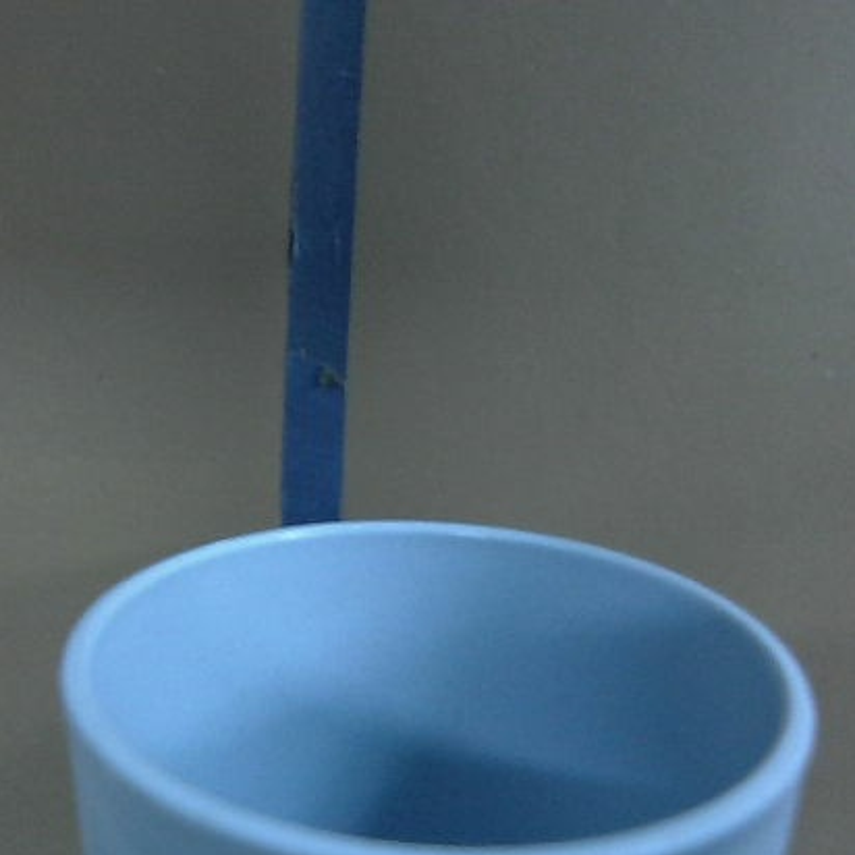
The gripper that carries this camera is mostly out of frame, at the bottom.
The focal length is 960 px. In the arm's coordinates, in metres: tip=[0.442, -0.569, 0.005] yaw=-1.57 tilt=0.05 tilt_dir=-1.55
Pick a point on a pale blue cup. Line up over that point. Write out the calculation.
Pale blue cup: at (438, 812)
Where the gripper would land: (390, 843)
Offset right in the image ≈ 0.008 m
Offset up in the image ≈ 0.005 m
Image right, in the arm's axes = (cos(yaw), sin(yaw)) = (cos(-1.57), sin(-1.57)) = (0.001, -1.000)
Image up, in the arm's axes = (-sin(yaw), cos(yaw)) = (1.000, 0.001)
Move = offset right × image right + offset up × image up = 0.008 × (0.001, -1.000) + 0.005 × (1.000, 0.001) = (0.005, -0.008) m
Target = tip + move = (0.442, -0.569) + (0.005, -0.008) = (0.447, -0.577) m
Length of the move = √(0.005² + (-0.008)²) = 0.009 m
Lined up before the move (within 0.02 m)? 0.009 < 0.02, so yes
